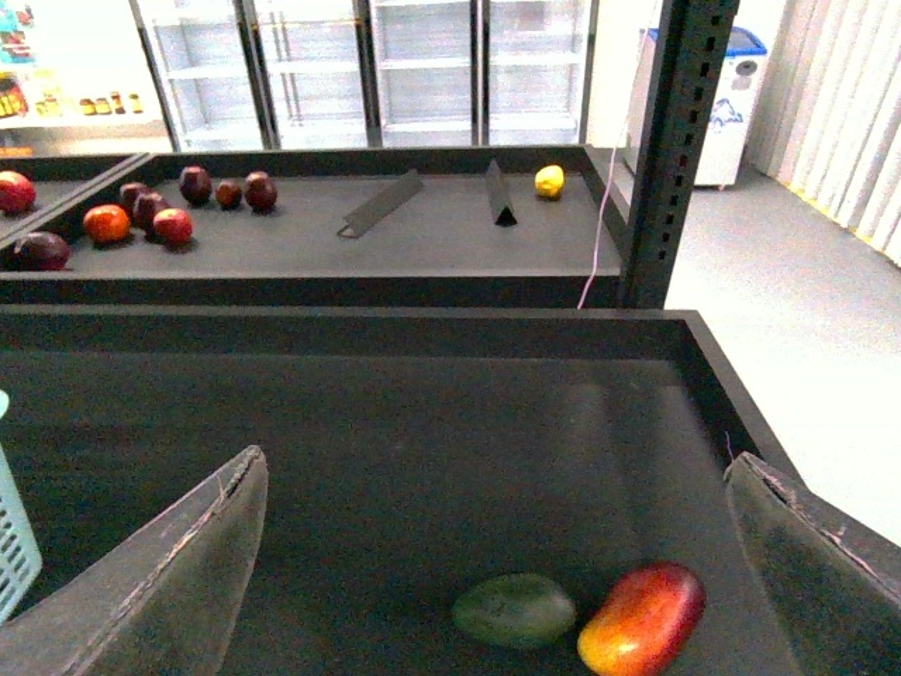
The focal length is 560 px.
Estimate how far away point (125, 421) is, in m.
0.71
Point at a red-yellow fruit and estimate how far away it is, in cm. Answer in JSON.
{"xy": [644, 617], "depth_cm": 42.8}
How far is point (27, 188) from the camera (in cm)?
135.5
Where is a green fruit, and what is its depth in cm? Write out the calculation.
Pixel: (514, 610)
Edges: (452, 611), (576, 611)
Apparent size = 576 - 452 = 124 px
Actual size: about 10.0 cm
Depth = focal length * actual size / apparent size = 560 * 10.0 / 124 = 45.2 cm
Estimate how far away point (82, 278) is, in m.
0.92
